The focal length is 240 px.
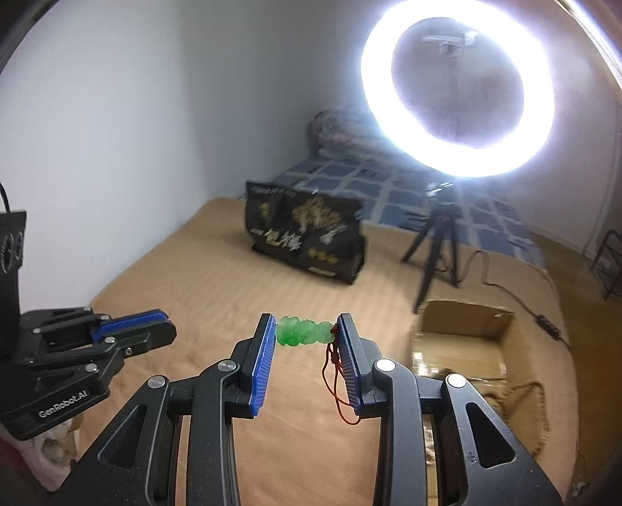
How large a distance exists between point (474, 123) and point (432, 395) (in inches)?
12.22

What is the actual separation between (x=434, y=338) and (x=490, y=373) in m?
0.108

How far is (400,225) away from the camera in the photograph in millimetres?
585

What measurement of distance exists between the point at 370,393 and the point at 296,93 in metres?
1.145

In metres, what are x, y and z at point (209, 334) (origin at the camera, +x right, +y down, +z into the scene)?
(-0.148, 0.116, 0.334)

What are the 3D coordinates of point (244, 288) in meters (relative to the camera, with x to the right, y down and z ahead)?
(-0.109, 0.053, 0.413)

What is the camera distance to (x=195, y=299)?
0.391 metres

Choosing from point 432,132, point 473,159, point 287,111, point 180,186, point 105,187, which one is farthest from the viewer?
point 287,111

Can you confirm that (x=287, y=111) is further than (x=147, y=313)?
Yes

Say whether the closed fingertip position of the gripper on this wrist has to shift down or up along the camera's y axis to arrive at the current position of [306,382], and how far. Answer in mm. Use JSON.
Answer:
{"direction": "down", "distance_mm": 118}

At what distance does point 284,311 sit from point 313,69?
118.9 cm

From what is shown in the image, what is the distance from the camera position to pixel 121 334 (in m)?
0.108

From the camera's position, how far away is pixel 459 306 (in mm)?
275

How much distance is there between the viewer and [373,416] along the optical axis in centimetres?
6.6

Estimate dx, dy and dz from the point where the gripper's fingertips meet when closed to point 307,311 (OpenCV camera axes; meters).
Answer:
(0.002, 0.045, 0.237)

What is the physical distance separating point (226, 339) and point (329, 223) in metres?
0.242

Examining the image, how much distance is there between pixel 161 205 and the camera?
531 millimetres

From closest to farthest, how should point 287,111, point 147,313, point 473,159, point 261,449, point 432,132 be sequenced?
point 147,313 < point 261,449 < point 473,159 < point 432,132 < point 287,111

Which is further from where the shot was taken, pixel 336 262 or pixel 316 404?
pixel 336 262

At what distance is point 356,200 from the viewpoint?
1.112 ft

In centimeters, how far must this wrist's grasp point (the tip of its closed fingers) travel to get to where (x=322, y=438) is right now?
18.4

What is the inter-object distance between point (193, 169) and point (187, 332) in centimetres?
46.4

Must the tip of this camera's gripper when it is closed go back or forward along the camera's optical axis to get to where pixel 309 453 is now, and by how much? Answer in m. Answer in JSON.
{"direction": "forward", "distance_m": 0.068}

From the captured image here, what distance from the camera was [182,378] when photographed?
27.1cm

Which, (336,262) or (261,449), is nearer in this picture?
(261,449)

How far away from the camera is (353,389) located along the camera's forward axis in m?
0.073

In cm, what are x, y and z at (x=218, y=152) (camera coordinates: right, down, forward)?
(-26.9, -32.4, 64.9)
